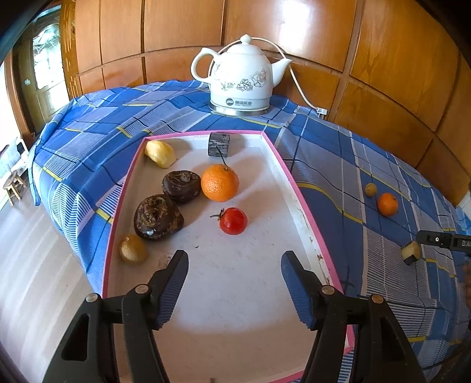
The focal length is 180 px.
Question: For a 0.05 m opening, is the red tomato narrow enough?
A: Yes
B: No
Answer: A

Question: Which is further into the scene, the half-filled tray or the red tomato?
A: the half-filled tray
B: the red tomato
Answer: B

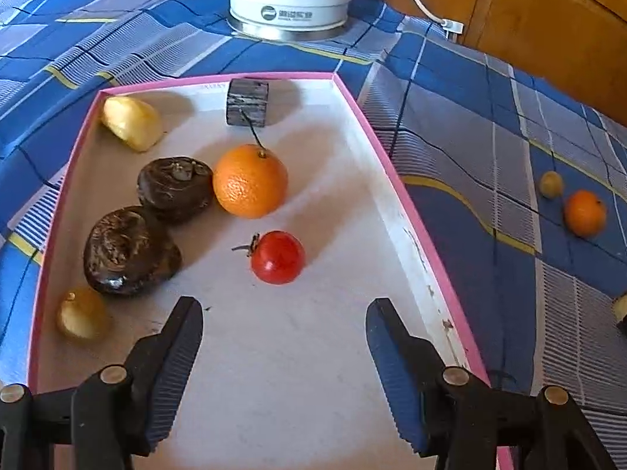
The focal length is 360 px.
Question: For a 0.05 m opening, is the small red fruit at x=277, y=257 narrow enough?
A: Yes
B: No
Answer: A

Question: Which is further into the scene, the small red fruit at x=277, y=257 or the half-filled tray?
A: the small red fruit
B: the half-filled tray
Answer: A

